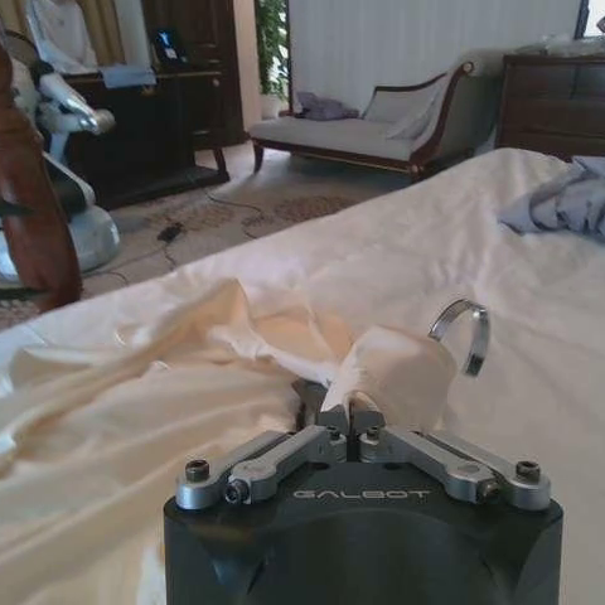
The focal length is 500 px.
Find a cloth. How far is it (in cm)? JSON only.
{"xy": [316, 107], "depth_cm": 379.2}
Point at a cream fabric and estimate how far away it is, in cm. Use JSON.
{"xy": [601, 385], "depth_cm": 51.5}
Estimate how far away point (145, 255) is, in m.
2.444
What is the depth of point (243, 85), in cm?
479.4
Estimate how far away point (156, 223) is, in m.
2.851
